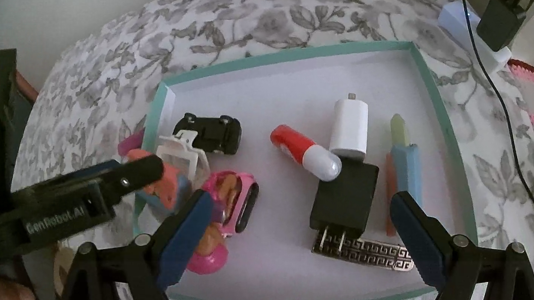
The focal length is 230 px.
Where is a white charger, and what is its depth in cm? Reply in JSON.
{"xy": [350, 128], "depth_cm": 16.8}
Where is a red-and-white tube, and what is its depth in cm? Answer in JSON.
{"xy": [303, 154], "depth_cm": 16.3}
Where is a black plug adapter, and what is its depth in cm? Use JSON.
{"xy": [346, 195], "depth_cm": 15.3}
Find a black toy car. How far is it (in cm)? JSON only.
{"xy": [213, 132], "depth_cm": 20.2}
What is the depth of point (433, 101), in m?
0.198
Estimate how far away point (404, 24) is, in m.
0.273
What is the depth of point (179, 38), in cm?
31.1
